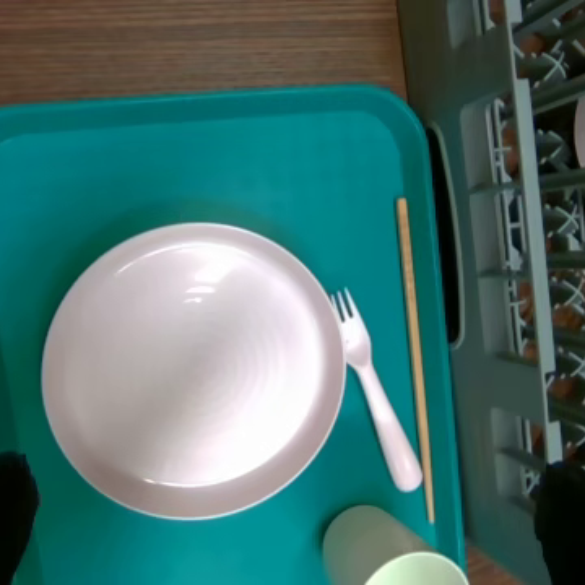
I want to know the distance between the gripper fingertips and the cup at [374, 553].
0.250 meters
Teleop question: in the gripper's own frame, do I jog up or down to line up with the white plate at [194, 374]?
down
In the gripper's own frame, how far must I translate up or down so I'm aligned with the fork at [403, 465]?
down: 0.204 meters
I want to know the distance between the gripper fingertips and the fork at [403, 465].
0.308 meters
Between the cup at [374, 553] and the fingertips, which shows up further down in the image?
the cup at [374, 553]
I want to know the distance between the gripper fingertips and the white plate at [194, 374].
0.256 meters
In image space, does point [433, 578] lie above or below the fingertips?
below
